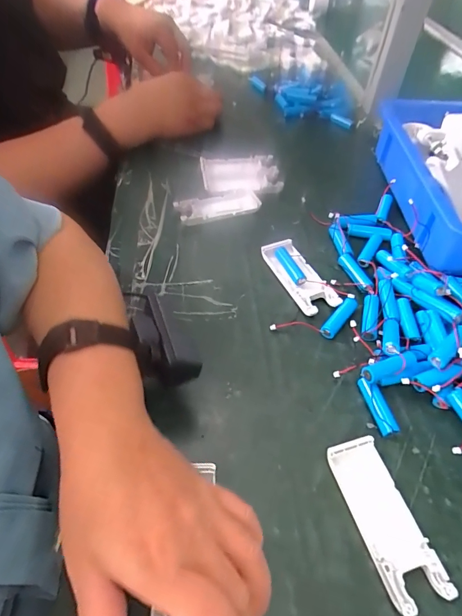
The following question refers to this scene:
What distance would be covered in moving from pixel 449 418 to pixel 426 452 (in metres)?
0.042

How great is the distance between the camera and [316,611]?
24.2 cm

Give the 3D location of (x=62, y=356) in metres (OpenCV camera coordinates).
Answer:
(-0.108, 0.031, 0.247)

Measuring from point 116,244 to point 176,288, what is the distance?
9.5 cm

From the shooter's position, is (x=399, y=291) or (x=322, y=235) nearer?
(x=399, y=291)

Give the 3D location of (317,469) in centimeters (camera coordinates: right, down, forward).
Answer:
(6.6, 12.3, 29.4)

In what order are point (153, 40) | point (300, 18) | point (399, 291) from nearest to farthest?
point (399, 291)
point (153, 40)
point (300, 18)

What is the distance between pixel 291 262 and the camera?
0.424 m

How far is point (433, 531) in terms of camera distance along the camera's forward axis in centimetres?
27.0

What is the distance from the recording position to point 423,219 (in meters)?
0.422

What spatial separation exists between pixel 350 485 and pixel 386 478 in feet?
0.095

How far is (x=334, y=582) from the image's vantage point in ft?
0.824

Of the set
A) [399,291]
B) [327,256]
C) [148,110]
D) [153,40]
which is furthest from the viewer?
[148,110]

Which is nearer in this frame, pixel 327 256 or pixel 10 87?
pixel 327 256

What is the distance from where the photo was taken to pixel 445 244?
1.275ft

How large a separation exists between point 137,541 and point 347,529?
159 mm

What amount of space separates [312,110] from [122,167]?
1.184ft

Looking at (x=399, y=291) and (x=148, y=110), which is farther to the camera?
(x=148, y=110)

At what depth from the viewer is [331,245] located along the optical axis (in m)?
0.457

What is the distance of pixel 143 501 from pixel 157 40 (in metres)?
0.761

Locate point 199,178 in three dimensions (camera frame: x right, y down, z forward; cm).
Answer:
(-4.4, -17.8, 53.0)

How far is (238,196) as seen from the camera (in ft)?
1.663

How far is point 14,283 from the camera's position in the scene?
28.0 centimetres
